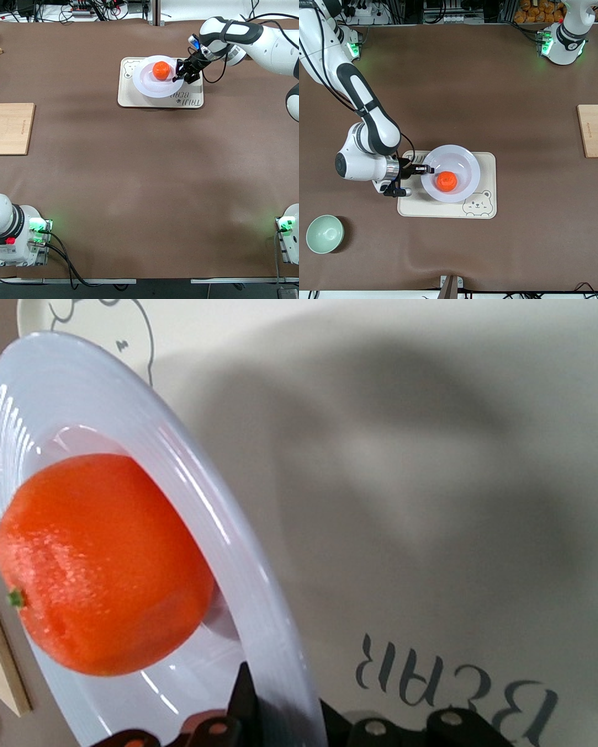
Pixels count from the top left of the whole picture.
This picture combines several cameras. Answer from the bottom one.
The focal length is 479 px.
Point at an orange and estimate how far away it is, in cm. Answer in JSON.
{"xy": [105, 568], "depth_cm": 14.1}
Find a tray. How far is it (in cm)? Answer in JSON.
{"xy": [463, 400], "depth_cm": 15.0}
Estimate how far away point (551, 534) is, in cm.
14.4
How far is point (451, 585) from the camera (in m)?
0.17
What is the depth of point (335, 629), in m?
0.22
